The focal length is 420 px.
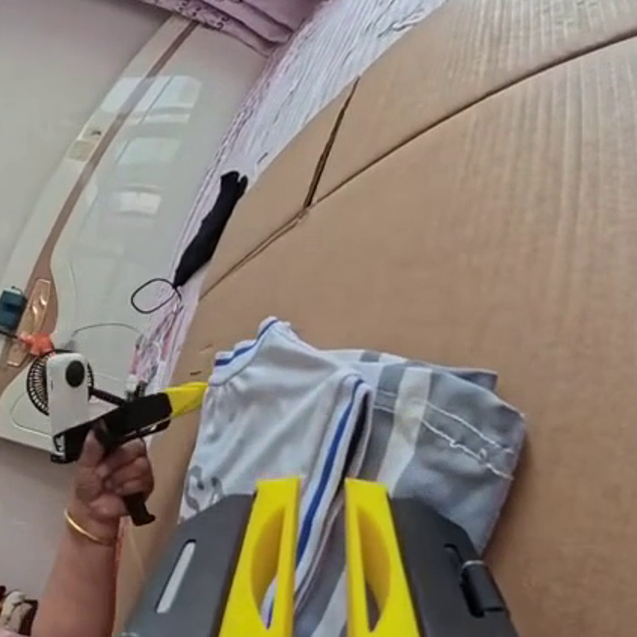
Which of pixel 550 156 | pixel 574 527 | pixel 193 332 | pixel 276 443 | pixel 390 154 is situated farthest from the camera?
pixel 193 332

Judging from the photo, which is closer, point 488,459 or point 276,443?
point 488,459

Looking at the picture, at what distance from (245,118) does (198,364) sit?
6.790 ft

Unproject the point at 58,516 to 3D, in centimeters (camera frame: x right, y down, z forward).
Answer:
(-144.9, 95.8, 186.9)

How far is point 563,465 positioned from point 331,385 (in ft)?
0.612

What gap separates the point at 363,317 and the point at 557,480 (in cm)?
27.0

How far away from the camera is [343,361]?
0.354 metres

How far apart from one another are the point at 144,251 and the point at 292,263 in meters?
1.863

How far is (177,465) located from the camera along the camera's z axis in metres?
0.843

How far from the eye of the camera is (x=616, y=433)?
175 millimetres

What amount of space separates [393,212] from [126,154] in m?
2.533

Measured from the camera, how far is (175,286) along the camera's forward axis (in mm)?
1940

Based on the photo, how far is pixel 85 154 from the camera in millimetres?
2409

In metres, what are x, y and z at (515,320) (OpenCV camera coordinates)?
(0.127, -0.005, 0.266)

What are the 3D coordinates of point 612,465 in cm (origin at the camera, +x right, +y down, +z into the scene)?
(14.3, 5.8, 16.8)

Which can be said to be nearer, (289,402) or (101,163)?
(289,402)

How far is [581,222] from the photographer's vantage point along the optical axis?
0.257 meters

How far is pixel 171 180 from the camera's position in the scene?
8.297ft

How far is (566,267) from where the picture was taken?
0.825ft

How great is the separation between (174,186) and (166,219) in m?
0.245

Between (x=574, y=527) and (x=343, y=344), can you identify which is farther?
(x=343, y=344)

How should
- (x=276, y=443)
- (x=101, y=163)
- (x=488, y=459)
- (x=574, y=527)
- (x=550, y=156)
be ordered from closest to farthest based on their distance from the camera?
(x=574, y=527)
(x=488, y=459)
(x=550, y=156)
(x=276, y=443)
(x=101, y=163)

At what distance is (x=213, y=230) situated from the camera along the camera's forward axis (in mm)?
1681
